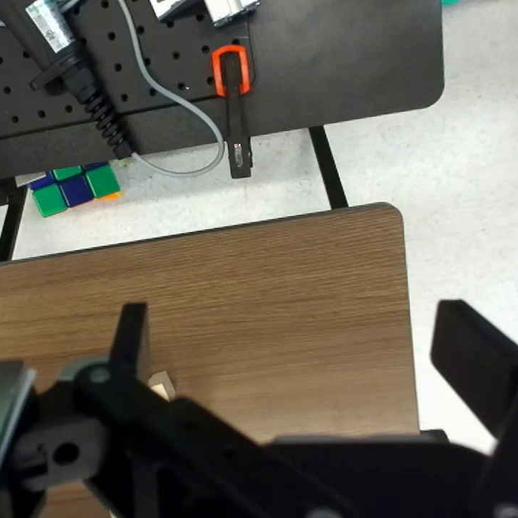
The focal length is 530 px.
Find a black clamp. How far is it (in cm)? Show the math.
Location: (230, 56)
Edge pixels: (228, 45), (245, 177)
Span in pixels = sqrt((245 - 228)^2 + (177 - 45)^2) = 133 px
Actual span: about 11.0 cm
Distance = focal length * actual span / span in pixels = 530 * 11.0 / 133 = 43.8 cm
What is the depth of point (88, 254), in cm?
53.9
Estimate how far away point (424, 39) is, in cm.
44.1
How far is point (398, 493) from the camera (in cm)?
8.1
